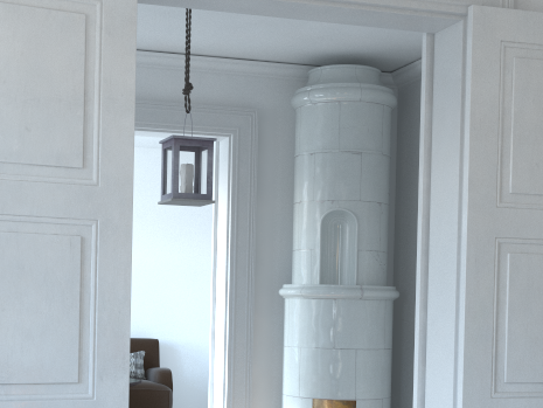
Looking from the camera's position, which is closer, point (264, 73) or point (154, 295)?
point (264, 73)

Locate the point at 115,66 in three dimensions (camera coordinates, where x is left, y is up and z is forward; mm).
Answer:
(530, 463, 3542)

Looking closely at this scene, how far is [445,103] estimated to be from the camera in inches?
165

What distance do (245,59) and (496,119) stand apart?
124 inches

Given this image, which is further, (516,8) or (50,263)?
(516,8)

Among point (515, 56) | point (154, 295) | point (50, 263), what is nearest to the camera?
point (50, 263)

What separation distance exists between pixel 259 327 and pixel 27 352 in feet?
12.1

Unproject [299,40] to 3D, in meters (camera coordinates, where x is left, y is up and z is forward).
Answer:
(-0.16, 0.98, 6.44)

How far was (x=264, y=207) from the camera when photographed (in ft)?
22.9

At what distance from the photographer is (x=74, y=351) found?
339 cm

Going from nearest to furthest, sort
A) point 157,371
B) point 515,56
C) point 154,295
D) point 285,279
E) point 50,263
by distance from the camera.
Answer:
point 50,263, point 515,56, point 285,279, point 157,371, point 154,295

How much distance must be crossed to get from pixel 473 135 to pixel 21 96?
1679mm

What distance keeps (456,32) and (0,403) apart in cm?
223

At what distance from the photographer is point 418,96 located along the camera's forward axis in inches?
279

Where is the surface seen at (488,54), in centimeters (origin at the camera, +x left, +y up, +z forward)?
(-81, 55, 403)

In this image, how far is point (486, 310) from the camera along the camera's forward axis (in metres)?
3.94

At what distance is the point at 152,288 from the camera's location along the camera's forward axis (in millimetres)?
10729

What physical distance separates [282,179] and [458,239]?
3102 mm

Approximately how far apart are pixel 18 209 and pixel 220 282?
3686 mm

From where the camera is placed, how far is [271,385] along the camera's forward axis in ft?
22.7

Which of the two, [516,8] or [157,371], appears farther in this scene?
[157,371]

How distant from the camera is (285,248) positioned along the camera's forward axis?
7.02 m

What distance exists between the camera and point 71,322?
340 centimetres
